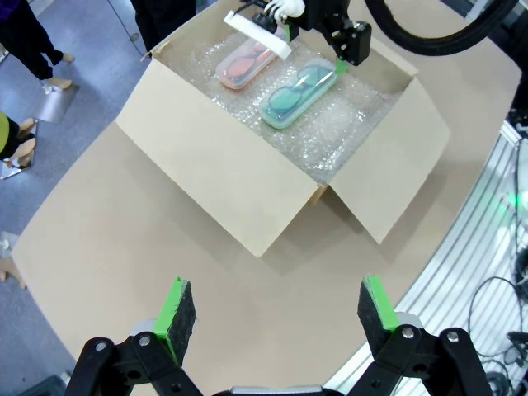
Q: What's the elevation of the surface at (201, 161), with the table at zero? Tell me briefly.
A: It's 7cm up.
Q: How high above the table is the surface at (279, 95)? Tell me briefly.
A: Its height is 3cm.
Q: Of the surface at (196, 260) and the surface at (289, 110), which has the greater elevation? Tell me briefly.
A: The surface at (289, 110) is higher.
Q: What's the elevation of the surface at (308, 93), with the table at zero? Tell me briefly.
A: Its height is 4cm.
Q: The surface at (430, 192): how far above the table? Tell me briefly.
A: Its height is 0cm.
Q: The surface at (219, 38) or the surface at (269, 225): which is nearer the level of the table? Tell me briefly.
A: It's the surface at (219, 38).
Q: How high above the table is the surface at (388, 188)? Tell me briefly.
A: It's 8cm up.
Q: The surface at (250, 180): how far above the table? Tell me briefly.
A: Its height is 8cm.
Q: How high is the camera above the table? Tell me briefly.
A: It's 46cm up.
